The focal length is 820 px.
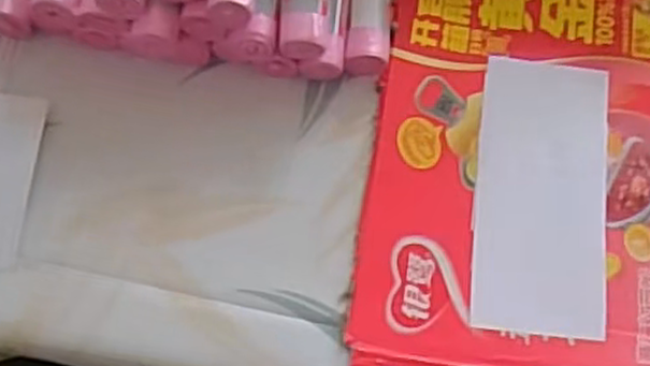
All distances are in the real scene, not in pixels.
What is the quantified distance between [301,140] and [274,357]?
13.7 centimetres

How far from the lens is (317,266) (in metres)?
0.483

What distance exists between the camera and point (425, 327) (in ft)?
1.528

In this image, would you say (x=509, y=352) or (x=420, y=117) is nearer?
(x=509, y=352)

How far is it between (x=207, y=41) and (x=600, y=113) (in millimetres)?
249

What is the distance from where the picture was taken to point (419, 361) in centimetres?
45.8

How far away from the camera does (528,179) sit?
49.8 cm

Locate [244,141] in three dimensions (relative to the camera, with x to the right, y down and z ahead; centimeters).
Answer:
(-5.0, -2.6, 51.6)

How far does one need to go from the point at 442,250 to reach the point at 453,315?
0.127 ft

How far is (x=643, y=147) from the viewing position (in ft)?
1.649

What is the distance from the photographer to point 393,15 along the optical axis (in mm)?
537

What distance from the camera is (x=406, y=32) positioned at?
0.532m

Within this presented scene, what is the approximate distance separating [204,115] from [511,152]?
0.636 feet

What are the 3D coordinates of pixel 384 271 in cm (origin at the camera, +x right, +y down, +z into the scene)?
(3.5, 5.2, 47.8)

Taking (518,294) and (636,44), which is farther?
(636,44)

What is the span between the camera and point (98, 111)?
513mm

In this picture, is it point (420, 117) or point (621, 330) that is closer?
point (621, 330)

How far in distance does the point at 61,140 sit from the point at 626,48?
0.362m

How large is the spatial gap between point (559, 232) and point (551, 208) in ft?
0.051

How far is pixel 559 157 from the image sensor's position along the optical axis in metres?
0.504

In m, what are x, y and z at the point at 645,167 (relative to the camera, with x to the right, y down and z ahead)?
(0.198, -0.009, 0.498)
